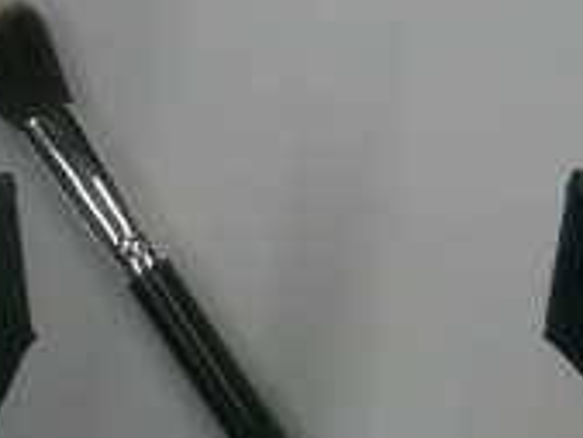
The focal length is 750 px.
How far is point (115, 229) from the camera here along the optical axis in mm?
180

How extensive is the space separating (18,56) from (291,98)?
0.070 metres

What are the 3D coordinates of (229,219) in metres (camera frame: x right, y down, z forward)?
(-0.016, 0.000, 0.186)

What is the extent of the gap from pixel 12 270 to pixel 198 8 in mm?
117

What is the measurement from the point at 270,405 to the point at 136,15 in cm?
10.5

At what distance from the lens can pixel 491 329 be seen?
187mm

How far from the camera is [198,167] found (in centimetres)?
18.8

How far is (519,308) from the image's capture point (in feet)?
0.619

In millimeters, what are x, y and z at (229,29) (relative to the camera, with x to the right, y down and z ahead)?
(-16, -49, 194)

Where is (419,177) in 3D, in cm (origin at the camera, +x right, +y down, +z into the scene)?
(3.2, -1.0, 19.2)

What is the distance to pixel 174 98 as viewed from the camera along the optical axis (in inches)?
7.49

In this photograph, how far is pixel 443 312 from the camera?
0.612ft

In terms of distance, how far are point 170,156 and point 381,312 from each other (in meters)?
0.065

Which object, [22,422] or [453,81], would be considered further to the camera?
[453,81]

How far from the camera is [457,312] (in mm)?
187

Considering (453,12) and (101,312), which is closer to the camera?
(101,312)

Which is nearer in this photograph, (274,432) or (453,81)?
(274,432)

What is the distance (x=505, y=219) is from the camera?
0.630 ft

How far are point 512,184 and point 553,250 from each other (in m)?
0.019

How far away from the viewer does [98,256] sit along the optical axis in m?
0.182

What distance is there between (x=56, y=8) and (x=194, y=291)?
0.269 ft
